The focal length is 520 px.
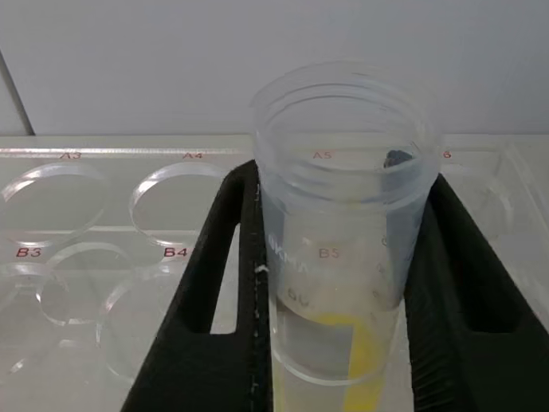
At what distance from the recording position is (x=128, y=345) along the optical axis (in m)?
0.18

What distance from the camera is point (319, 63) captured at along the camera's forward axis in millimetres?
247

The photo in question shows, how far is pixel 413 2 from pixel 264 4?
66 millimetres

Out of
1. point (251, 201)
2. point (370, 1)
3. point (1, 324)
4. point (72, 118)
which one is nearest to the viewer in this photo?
point (251, 201)

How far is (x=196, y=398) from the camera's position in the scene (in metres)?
0.07

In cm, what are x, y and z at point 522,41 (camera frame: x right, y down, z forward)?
(11.7, -7.7, 23.9)

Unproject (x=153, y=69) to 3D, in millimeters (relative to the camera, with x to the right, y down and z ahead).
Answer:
(-58, -65, 250)

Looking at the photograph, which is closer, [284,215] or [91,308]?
[284,215]

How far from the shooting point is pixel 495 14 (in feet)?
0.75

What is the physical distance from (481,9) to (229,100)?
125 millimetres

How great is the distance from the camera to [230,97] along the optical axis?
261 mm

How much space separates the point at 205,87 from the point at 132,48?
3.8 cm

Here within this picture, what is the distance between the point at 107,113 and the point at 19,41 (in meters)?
0.05

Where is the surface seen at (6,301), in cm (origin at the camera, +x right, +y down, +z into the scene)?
(-9.7, 3.5, 19.1)

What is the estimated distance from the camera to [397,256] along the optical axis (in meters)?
0.10

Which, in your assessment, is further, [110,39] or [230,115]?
[230,115]

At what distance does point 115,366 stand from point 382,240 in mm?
116

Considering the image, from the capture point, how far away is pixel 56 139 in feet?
0.90

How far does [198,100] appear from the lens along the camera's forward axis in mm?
262

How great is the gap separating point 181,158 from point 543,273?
15.3 centimetres

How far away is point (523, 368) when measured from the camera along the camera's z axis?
7.3cm

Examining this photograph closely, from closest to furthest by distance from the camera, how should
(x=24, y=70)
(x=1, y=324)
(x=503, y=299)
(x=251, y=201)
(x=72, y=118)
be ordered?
(x=503, y=299) < (x=251, y=201) < (x=1, y=324) < (x=24, y=70) < (x=72, y=118)

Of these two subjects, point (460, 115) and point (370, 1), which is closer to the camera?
point (370, 1)
